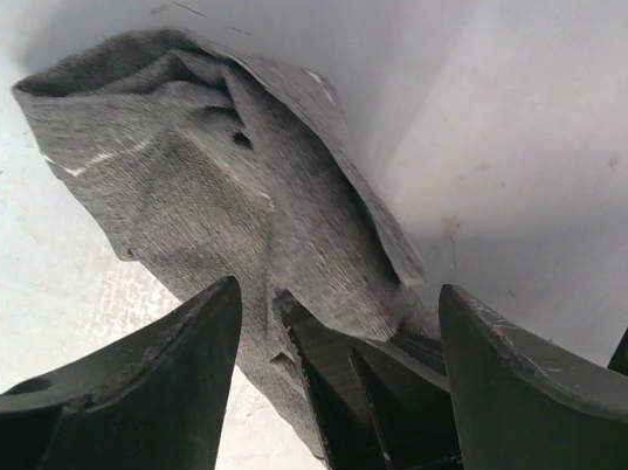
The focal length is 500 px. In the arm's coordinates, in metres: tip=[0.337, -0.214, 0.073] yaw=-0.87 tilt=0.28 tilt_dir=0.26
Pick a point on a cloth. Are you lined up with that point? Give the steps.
Cloth: at (187, 131)
Where the gripper would land: (316, 188)
Offset right in the picture: about -0.043 m
Offset up in the picture: about 0.035 m
Picture right, in the arm's axes = (cos(yaw), sin(yaw)) = (cos(-0.87), sin(-0.87)) = (0.645, -0.764)
Picture up, in the arm's axes = (-sin(yaw), cos(yaw)) = (0.764, 0.645)
Move = offset right * picture right + offset up * picture up = -0.043 * (0.645, -0.764) + 0.035 * (0.764, 0.645) = (-0.001, 0.055) m
Goal = tip + move = (0.337, -0.214) + (-0.001, 0.055) = (0.336, -0.159) m
Distance to move = sqrt((-0.001)^2 + 0.055^2) = 0.055 m
Lined up (within 0.02 m)? 0.055 >= 0.02, so no
